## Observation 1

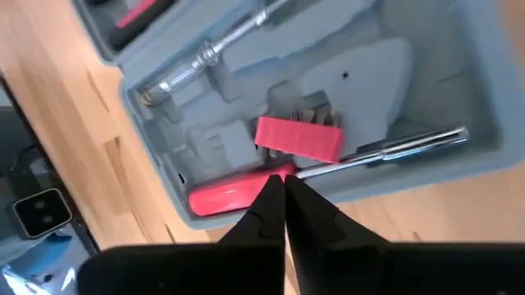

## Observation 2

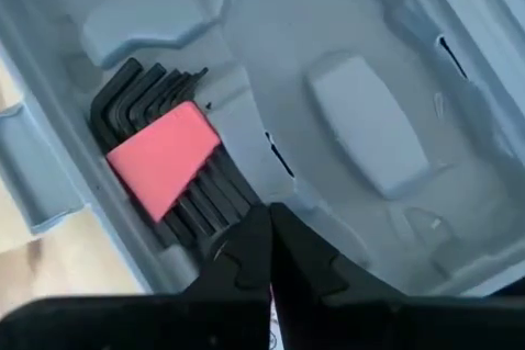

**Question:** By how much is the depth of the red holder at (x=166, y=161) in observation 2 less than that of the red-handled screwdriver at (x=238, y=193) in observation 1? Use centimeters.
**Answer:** 7.3 centimeters

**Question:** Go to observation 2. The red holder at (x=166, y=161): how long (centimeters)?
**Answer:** approximately 3.4 centimeters

